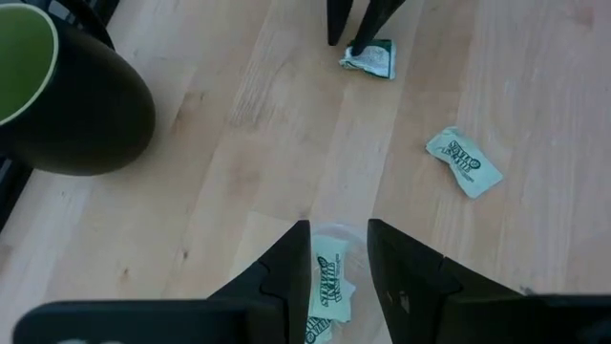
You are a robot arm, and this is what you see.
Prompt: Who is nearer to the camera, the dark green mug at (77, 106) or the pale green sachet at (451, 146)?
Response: The dark green mug.

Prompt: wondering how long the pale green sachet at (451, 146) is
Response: 2.2 in.

